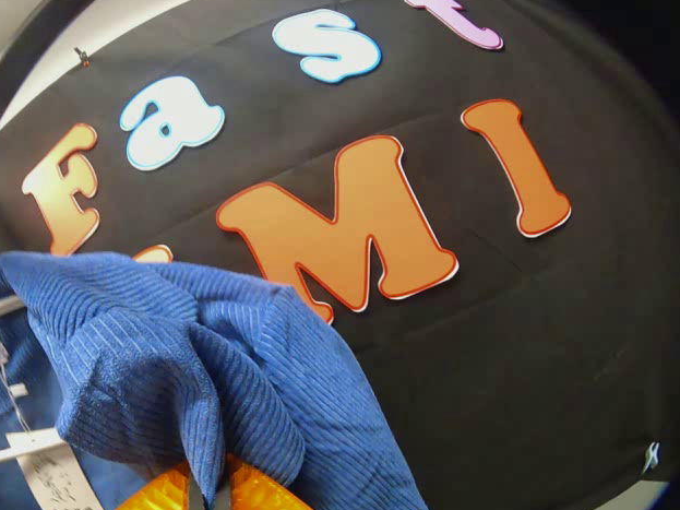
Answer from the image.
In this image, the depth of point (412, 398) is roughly 637 millimetres.
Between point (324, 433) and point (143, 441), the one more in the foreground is point (143, 441).
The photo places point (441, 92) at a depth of 652 millimetres.
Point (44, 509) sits 103 millimetres from the camera.
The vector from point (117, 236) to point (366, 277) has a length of 527 millimetres.
